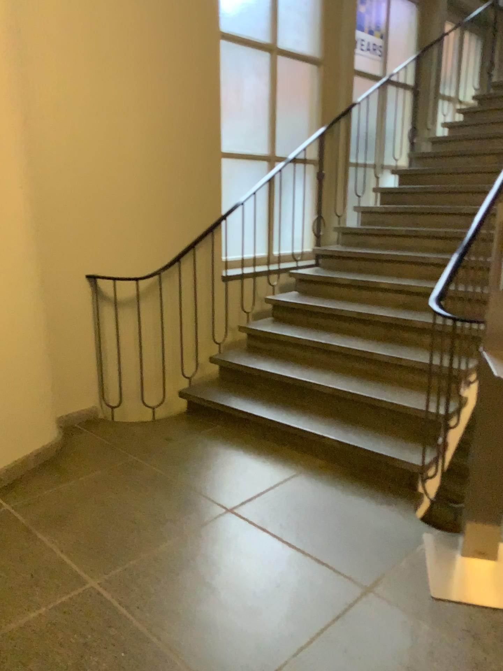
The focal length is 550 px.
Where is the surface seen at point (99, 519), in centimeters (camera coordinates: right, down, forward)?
(-65, 82, 238)

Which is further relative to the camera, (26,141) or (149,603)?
(26,141)

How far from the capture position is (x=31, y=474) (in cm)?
274

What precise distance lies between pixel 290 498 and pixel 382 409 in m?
0.83

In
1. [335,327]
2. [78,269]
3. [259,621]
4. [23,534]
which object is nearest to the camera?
[259,621]

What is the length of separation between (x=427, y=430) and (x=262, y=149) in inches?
106

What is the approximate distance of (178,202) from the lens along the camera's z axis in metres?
3.74

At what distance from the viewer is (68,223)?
3.17 m

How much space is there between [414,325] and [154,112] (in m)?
2.14

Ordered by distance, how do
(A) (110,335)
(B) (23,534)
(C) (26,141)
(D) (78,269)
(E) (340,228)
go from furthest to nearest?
(E) (340,228)
(A) (110,335)
(D) (78,269)
(C) (26,141)
(B) (23,534)

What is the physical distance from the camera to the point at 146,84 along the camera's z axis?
11.2 feet

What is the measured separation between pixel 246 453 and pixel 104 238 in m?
1.55

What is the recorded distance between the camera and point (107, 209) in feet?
11.0

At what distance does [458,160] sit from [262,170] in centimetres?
175

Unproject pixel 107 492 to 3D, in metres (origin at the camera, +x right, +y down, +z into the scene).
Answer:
(-0.67, 0.78, 2.60)

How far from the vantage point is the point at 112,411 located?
3.53m

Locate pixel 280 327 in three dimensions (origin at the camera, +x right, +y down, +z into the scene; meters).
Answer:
(0.21, 0.00, 3.93)

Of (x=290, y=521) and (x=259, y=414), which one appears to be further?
(x=259, y=414)

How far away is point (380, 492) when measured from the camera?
265 cm

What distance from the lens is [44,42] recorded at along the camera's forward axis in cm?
290

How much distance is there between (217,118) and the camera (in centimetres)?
385

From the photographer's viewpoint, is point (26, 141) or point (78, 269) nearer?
point (26, 141)

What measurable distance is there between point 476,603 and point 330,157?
3.70 m
